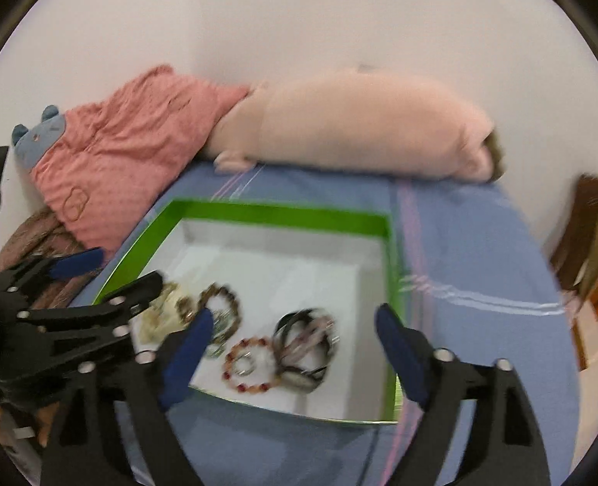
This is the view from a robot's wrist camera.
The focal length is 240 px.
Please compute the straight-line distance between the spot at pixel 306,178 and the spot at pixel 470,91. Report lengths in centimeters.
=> Approximately 56.1 cm
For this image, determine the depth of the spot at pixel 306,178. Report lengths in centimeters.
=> Approximately 44.6 cm
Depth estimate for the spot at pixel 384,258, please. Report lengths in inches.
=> Approximately 9.4 in
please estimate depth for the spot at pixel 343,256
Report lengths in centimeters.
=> Approximately 29.4 cm
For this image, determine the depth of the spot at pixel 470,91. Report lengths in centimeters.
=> Approximately 43.2 cm
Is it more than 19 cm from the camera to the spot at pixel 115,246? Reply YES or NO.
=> YES
